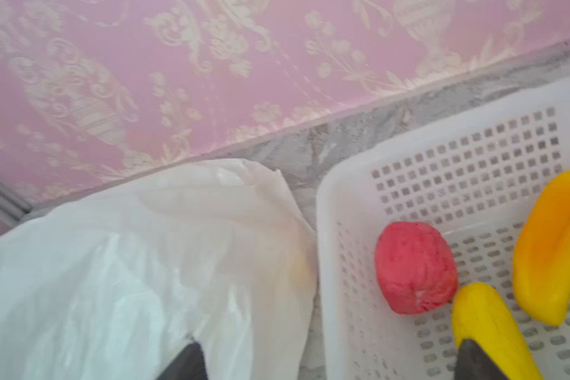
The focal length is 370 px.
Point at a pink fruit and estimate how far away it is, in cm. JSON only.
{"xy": [414, 268], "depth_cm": 29.3}
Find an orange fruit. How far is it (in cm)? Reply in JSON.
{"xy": [561, 244], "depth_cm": 27.8}
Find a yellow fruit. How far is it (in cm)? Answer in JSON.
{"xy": [500, 343], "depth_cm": 25.1}
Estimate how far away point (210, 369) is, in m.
0.240
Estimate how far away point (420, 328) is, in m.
0.326
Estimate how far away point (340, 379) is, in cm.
22.4
